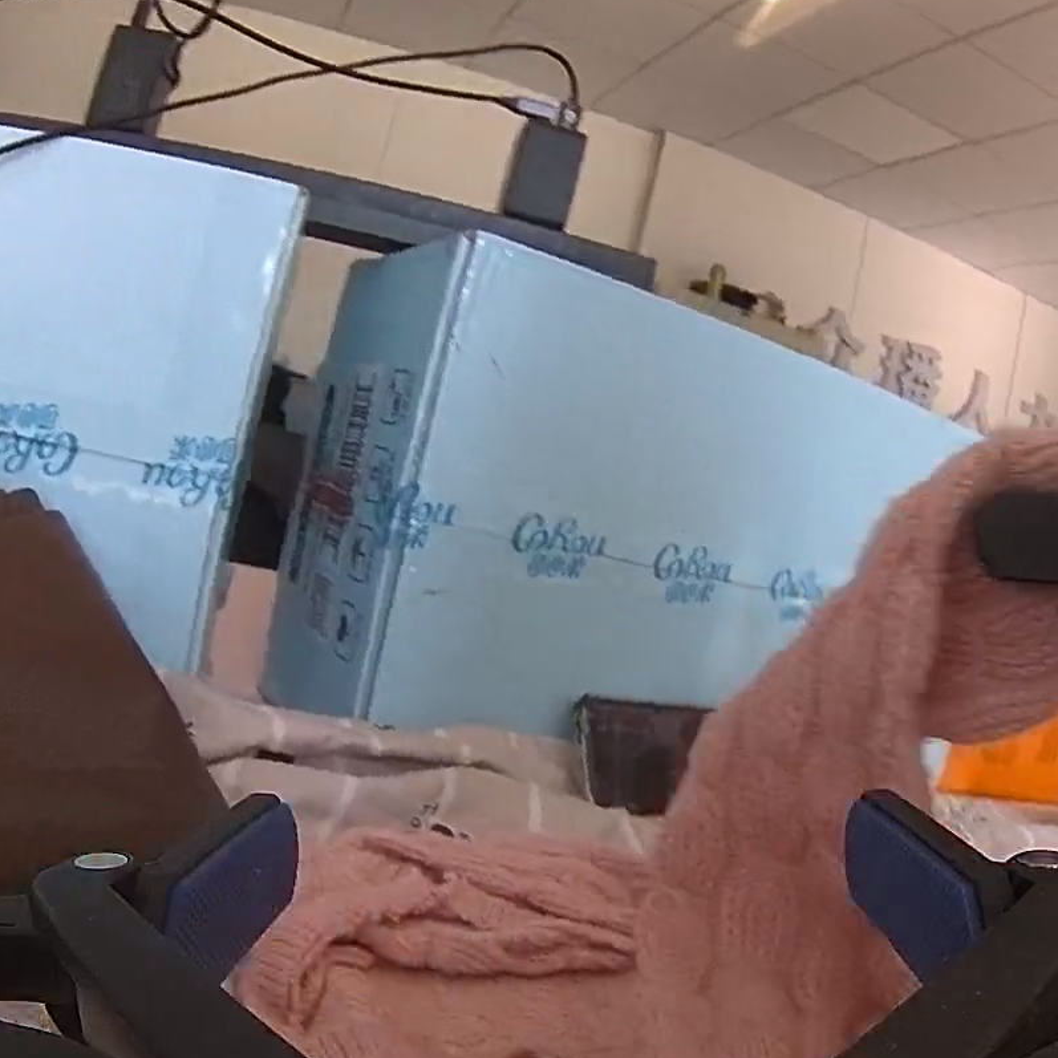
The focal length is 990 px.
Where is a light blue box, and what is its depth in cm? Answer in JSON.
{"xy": [572, 482], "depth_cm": 50.1}
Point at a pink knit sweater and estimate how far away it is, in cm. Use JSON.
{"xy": [418, 949], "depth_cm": 28.5}
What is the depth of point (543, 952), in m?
0.30
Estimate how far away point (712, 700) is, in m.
0.57
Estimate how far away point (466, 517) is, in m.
0.47
